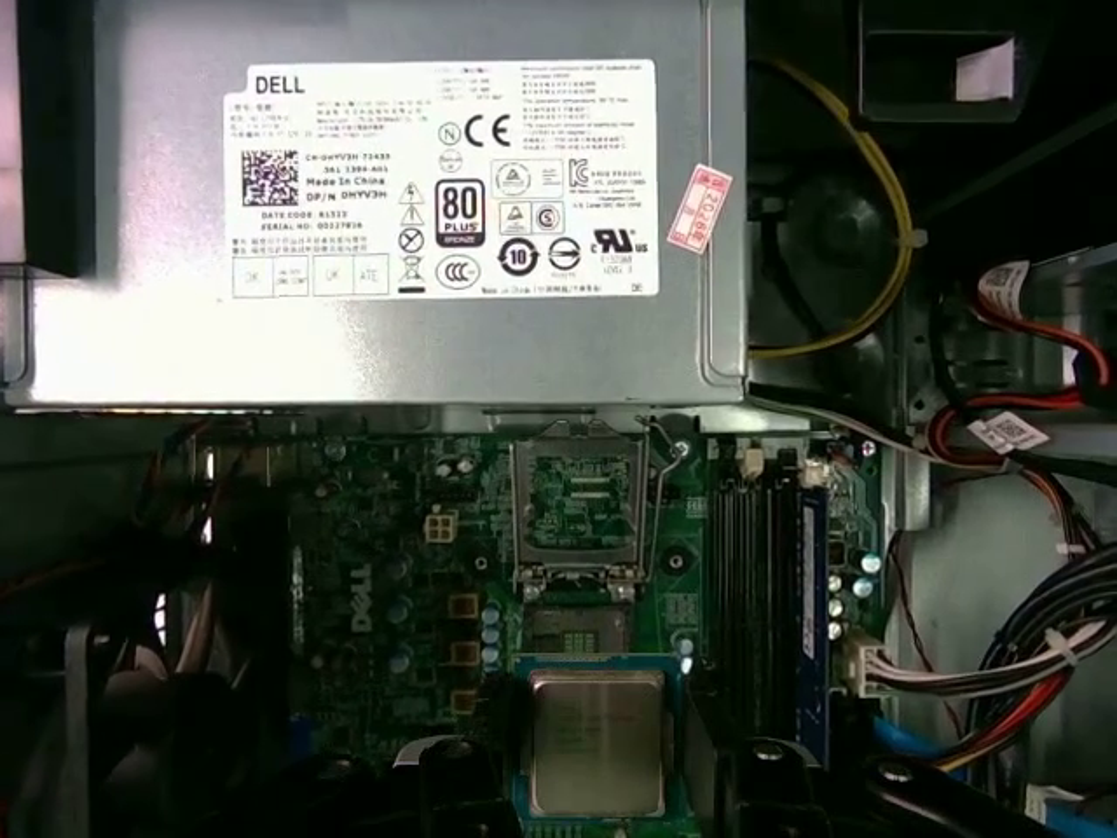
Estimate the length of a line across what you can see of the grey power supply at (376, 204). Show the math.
Actual span ≈ 11.7 cm
Edges: (95, 204), (744, 204)
Span in the image = 744 − 95 = 649 px
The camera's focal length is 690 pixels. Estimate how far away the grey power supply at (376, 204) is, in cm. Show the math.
Distance = focal length × actual span / span in the image = 690 × 11.7 / 649 = 12.4 cm
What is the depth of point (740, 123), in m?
0.123
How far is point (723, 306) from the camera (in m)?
0.124
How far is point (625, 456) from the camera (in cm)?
26.5
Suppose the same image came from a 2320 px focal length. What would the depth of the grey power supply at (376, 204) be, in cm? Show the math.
Distance = focal length × actual span / span in the image = 2320 × 11.7 / 649 = 41.8 cm
